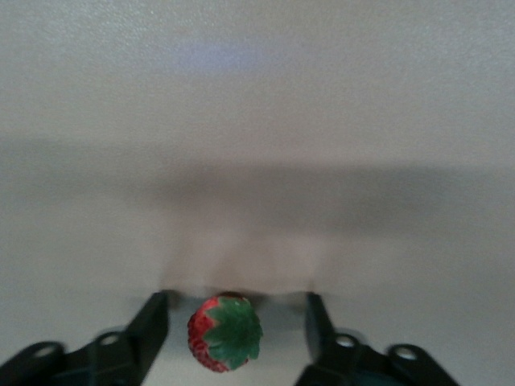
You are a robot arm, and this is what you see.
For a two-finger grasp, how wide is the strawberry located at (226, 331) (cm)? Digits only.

3.3

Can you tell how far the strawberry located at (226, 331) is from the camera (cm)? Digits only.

13.1

